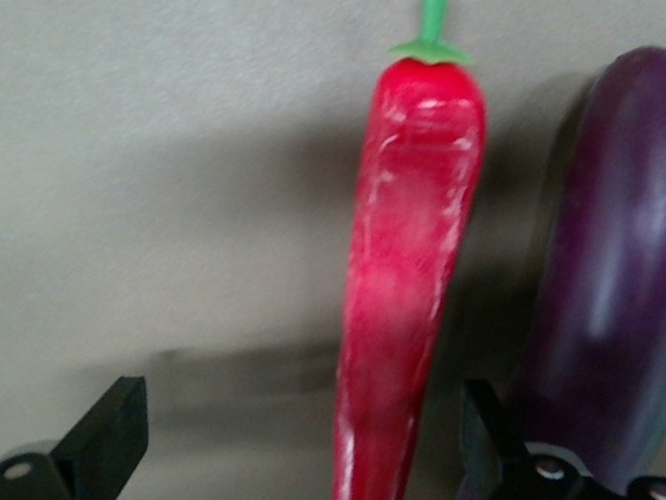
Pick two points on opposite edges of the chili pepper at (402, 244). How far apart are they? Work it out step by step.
True span ≈ 2.7 cm
Endpoints: (353, 235), (456, 254)
Apparent span = √((456 - 353)² + (254 - 235)²) = 105 px
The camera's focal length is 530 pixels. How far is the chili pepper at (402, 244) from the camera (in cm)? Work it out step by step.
Distance from the camera = focal length · true span / apparent span = 530 · 2.7 / 105 = 13.6 cm
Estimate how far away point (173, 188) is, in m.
0.15
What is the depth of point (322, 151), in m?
0.15
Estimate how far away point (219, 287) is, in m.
0.16
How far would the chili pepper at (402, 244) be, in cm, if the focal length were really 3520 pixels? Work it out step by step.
Distance from the camera = focal length · true span / apparent span = 3520 · 2.7 / 105 = 90.5 cm
